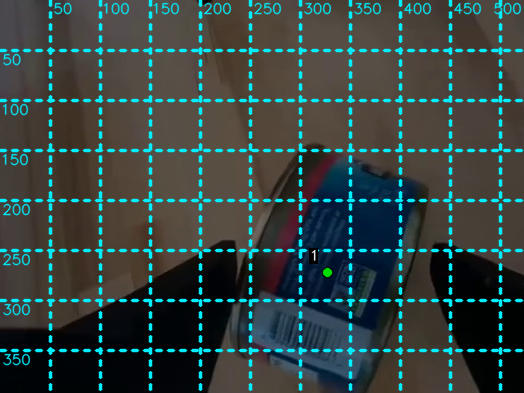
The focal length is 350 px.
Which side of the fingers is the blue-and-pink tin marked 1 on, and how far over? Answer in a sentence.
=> The off-center distance of the blue-and-pink tin marked 1 from the gripper centerline is 4 mm to the left.
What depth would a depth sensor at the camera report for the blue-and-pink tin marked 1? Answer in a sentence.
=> The blue-and-pink tin marked 1 lies at roughly 99 mm from the camera.
